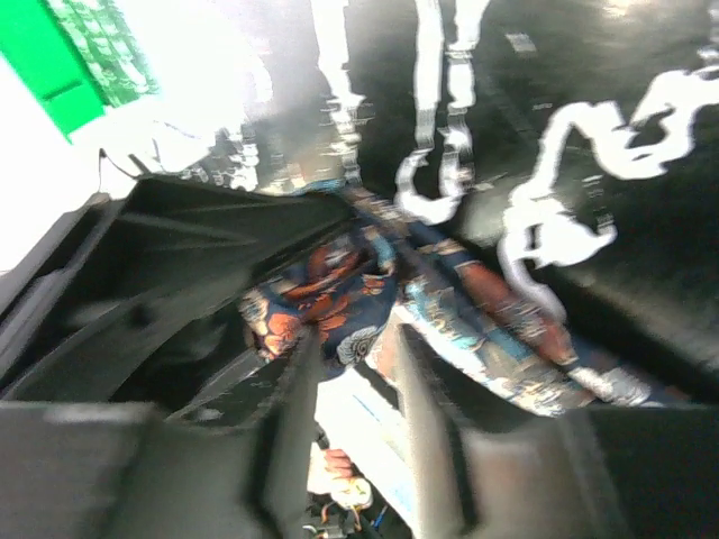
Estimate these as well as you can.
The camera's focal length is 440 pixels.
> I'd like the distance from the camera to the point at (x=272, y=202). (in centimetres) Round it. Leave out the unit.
16
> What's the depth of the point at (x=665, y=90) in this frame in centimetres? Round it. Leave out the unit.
7
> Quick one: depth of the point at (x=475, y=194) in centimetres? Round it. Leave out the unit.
12
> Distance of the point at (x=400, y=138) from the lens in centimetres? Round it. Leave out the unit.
13
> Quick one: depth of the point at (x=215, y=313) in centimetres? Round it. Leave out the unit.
17
